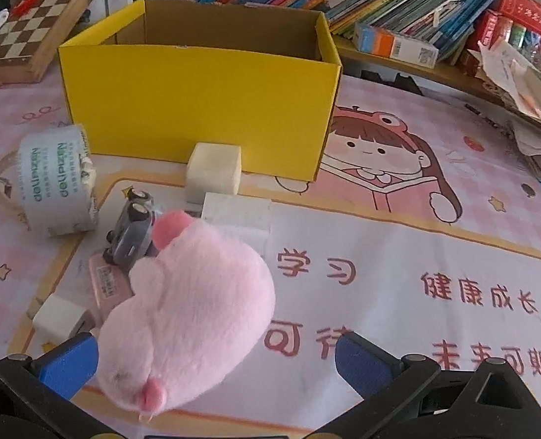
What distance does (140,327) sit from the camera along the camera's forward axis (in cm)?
15.8

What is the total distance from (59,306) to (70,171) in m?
0.09

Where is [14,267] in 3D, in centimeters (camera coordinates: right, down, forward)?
(-19.3, 3.4, 23.0)

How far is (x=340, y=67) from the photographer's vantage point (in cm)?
26.5

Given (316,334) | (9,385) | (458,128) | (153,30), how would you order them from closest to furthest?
(9,385), (316,334), (153,30), (458,128)

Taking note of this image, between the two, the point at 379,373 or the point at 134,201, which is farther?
the point at 134,201

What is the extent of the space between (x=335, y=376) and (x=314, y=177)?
7.34 inches

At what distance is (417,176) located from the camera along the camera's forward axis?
384 millimetres

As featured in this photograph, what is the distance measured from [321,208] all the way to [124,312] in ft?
0.66

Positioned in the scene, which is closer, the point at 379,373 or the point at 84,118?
the point at 379,373

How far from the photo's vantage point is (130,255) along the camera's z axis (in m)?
0.21

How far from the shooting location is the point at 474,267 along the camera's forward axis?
0.30m

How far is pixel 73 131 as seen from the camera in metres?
0.23

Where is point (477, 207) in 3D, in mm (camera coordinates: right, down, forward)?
(233, -17, 366)

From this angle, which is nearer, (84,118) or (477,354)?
(477,354)

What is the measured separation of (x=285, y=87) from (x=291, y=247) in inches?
4.97

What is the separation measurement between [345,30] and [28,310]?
2.079 feet

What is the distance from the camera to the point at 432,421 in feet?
0.19

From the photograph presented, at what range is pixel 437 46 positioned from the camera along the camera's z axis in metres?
0.59

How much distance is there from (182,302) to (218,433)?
0.08 metres

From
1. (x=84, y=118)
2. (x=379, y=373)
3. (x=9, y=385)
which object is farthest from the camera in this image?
(x=84, y=118)

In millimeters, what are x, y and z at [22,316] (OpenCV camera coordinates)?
(-168, 65, 204)

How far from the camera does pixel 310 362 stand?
219mm
